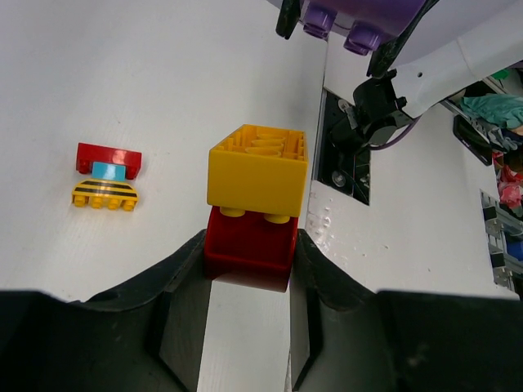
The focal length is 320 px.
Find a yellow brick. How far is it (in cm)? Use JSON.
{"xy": [258, 163], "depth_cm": 10.0}
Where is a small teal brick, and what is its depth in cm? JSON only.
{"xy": [102, 171], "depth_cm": 32.9}
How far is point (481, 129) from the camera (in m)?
0.92
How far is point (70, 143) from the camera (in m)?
0.35
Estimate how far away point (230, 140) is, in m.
0.12
